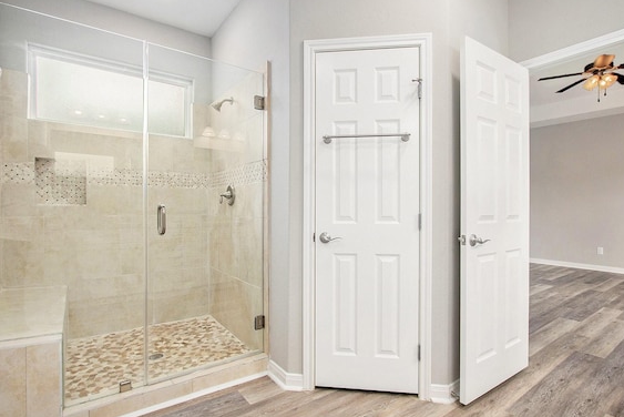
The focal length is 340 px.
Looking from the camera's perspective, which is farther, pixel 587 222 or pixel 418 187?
pixel 587 222

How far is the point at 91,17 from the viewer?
3040mm

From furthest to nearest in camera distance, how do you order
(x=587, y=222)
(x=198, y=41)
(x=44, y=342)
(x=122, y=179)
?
1. (x=587, y=222)
2. (x=198, y=41)
3. (x=122, y=179)
4. (x=44, y=342)

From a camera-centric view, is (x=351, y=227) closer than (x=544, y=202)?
Yes

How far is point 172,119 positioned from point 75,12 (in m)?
1.56

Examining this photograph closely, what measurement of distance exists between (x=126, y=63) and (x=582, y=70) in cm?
487

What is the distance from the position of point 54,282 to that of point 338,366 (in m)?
1.87

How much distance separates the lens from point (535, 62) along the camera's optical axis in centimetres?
219

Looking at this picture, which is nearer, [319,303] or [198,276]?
[319,303]

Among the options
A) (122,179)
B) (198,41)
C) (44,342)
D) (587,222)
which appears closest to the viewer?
(44,342)

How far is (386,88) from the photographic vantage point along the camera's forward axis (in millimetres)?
1985

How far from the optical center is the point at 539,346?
8.72ft

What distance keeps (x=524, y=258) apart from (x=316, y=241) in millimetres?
1452

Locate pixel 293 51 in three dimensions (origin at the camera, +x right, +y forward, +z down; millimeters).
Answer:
(-117, 2140, -1005)

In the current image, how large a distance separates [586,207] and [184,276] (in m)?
6.62

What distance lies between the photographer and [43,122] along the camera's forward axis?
221 centimetres

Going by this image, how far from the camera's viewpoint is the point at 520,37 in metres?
2.28

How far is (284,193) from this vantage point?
7.26 ft

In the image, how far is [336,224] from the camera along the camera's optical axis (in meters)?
2.06

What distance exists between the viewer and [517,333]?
2.19m

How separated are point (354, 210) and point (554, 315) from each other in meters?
2.84

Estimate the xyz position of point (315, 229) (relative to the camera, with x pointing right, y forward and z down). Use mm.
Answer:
(25, 2095, 127)

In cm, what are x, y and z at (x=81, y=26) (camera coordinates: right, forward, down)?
(-148, 222, -118)
